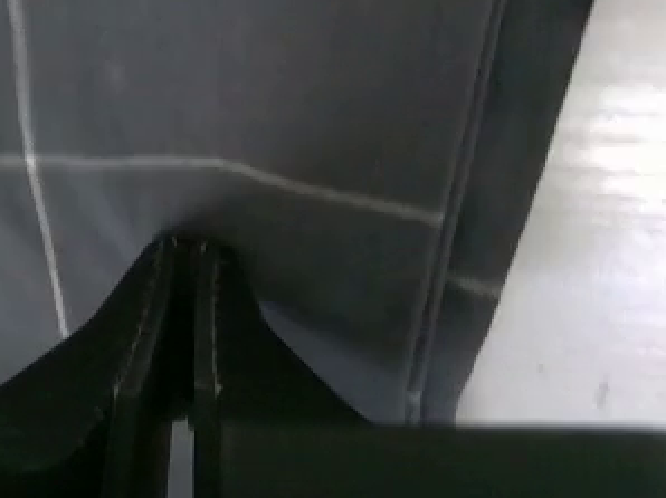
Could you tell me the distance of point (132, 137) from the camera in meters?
0.134

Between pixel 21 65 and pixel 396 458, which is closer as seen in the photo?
pixel 396 458

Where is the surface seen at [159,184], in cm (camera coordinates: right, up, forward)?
(-2.8, 1.0, 13.8)

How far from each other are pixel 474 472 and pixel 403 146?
0.097 m

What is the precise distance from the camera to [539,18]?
116 mm

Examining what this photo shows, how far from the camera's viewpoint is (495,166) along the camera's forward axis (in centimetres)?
12.9

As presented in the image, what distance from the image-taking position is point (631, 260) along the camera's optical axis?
13.6 centimetres

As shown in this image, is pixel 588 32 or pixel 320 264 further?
pixel 320 264

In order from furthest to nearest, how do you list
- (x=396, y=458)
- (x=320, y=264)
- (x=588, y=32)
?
(x=320, y=264) → (x=588, y=32) → (x=396, y=458)

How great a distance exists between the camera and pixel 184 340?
0.407 feet

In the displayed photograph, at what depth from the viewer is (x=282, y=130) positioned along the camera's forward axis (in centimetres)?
13.0

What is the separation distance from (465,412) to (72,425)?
96 mm

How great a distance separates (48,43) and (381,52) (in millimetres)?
51

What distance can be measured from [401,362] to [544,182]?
0.040 metres

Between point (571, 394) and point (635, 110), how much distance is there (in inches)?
2.06

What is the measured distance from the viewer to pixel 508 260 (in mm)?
139

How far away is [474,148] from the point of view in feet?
0.417

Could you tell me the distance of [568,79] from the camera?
121 millimetres

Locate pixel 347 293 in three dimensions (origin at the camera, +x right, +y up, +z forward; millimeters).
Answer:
(2, -7, 144)

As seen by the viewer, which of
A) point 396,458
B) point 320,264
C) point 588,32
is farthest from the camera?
point 320,264

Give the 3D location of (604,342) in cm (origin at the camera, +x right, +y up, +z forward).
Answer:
(4.2, -1.4, 14.6)

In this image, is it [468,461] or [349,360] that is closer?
[468,461]
